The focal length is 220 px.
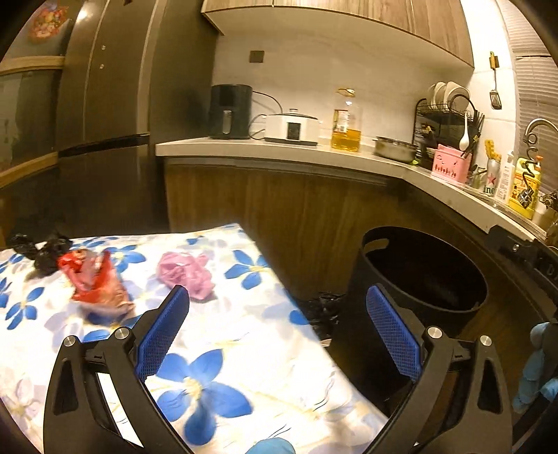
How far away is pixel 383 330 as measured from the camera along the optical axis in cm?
8.7

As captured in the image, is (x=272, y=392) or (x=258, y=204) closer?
(x=272, y=392)

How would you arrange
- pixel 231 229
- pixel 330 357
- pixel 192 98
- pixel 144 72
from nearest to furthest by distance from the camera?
1. pixel 330 357
2. pixel 231 229
3. pixel 144 72
4. pixel 192 98

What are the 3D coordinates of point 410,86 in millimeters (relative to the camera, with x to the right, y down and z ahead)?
(862, -919, 973)

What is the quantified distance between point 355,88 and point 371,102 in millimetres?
131

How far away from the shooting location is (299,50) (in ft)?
3.19

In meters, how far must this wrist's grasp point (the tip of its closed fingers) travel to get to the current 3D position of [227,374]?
0.13

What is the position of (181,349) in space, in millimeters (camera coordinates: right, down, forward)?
(-101, 127, 185)

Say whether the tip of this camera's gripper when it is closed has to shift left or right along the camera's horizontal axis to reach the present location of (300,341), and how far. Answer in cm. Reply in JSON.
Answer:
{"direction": "right", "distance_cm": 2.7}

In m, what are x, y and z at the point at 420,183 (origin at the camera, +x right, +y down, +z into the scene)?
(0.457, -0.145, 0.569)

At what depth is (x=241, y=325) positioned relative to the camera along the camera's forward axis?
23.8cm

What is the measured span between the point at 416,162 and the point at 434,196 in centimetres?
79.3

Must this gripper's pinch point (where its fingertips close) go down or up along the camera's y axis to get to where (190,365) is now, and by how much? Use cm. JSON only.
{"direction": "down", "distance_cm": 10.2}

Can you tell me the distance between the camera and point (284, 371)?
186 millimetres

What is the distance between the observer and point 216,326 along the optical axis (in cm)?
22.9

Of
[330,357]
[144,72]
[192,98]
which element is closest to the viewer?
[330,357]

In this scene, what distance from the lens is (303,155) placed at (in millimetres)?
719

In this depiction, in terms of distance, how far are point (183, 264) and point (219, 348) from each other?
5.00 inches

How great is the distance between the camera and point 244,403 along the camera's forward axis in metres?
0.14

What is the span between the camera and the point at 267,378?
0.17 metres

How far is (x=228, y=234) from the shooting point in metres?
0.45

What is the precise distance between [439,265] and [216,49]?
5.081 feet

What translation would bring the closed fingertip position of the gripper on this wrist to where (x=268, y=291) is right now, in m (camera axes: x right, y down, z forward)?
(-0.013, 0.057, 0.178)

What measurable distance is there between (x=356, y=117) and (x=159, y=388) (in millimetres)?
1198

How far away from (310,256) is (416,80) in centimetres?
133.8

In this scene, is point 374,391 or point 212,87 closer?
point 374,391

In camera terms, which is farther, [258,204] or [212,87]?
[212,87]
